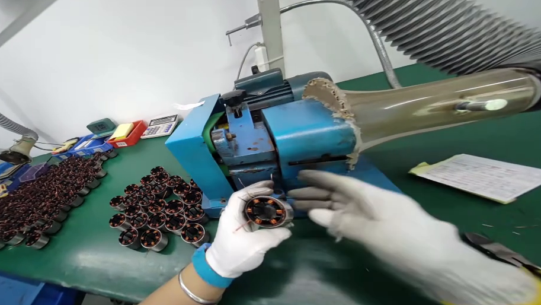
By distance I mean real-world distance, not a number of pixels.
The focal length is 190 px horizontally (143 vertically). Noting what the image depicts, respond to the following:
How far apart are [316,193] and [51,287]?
25.57 inches

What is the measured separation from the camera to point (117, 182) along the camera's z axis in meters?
0.516

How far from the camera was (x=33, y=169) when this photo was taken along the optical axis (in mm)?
536

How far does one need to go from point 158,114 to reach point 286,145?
81.9 cm

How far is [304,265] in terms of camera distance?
402mm

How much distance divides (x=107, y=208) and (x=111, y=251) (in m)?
0.192

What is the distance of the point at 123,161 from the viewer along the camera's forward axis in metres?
0.623

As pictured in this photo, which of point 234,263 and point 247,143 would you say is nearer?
point 234,263

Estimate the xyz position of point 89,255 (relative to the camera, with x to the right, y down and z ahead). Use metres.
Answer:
(-0.368, 0.305, 0.272)

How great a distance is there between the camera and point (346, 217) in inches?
8.04

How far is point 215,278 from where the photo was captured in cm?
20.2

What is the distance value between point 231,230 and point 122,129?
0.840 metres

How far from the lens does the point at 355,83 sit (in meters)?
0.860

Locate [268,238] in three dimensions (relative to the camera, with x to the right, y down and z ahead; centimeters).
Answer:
(-0.2, 11.7, 20.9)

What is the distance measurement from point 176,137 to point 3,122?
1.190m

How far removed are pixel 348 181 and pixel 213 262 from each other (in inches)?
7.50

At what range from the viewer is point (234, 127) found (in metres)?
0.316

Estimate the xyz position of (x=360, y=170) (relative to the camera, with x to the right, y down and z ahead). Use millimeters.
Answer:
(118, 38, 375)

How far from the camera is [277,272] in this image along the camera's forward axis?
15.24 inches
